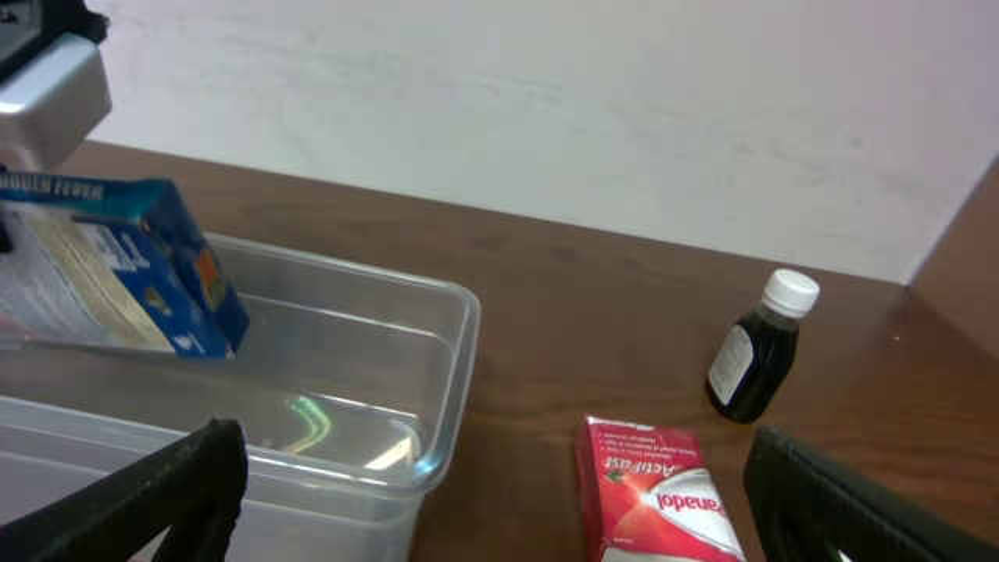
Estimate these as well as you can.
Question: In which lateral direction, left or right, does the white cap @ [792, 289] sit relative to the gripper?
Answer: right

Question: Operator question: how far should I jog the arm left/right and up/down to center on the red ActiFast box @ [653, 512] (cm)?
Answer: 7.7 centimeters right, 13.6 centimeters down

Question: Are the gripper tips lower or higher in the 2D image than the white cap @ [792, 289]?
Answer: lower

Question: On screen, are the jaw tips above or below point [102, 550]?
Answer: above

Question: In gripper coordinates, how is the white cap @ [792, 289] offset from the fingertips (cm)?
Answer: 19.1 centimeters right, 7.1 centimeters down, 22.4 centimeters forward

